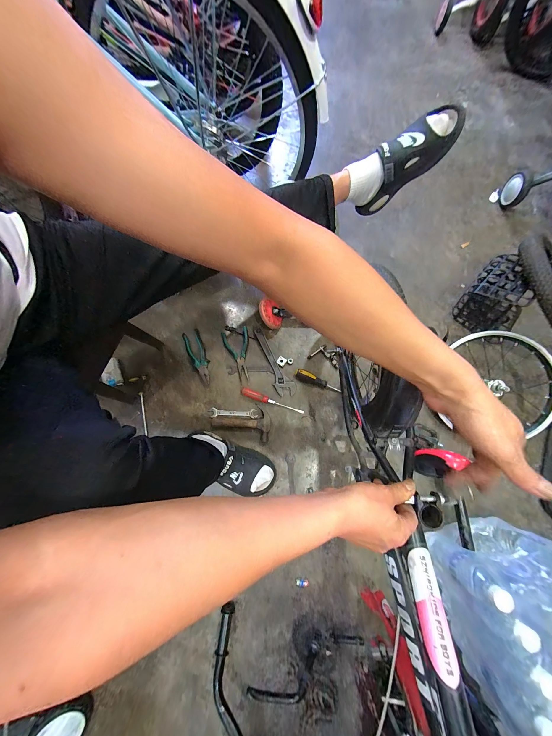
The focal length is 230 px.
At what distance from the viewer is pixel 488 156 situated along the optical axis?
90.8 cm

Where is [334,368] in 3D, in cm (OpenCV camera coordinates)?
(18.7, 0.2, 74.7)

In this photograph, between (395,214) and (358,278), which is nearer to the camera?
(358,278)

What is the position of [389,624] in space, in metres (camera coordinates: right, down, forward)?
(0.229, 0.518, 0.469)

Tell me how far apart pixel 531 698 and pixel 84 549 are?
0.760 metres

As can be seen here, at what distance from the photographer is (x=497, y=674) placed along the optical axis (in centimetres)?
44.5

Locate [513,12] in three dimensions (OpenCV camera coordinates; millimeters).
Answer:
(1063, -1588, 1038)

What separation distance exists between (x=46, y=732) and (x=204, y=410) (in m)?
0.735

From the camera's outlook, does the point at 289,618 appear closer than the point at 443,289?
Yes

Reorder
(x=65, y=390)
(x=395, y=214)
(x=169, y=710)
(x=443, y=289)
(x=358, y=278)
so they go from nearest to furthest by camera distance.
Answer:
1. (x=358, y=278)
2. (x=65, y=390)
3. (x=169, y=710)
4. (x=443, y=289)
5. (x=395, y=214)

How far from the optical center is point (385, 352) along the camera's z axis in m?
0.255

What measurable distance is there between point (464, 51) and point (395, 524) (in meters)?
2.092

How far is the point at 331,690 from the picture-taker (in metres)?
0.536

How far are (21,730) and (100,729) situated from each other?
17.2cm

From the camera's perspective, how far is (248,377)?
2.447 feet

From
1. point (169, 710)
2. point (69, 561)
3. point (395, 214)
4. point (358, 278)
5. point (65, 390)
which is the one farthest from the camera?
point (395, 214)

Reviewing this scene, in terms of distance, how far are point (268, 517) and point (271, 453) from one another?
0.494 metres

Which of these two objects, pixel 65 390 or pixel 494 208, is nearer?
pixel 65 390

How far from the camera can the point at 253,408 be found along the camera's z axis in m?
0.723

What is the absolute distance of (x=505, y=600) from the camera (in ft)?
1.346

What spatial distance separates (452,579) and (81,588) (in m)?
0.735

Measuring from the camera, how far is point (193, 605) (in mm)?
158

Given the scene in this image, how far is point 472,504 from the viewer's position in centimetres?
65.4
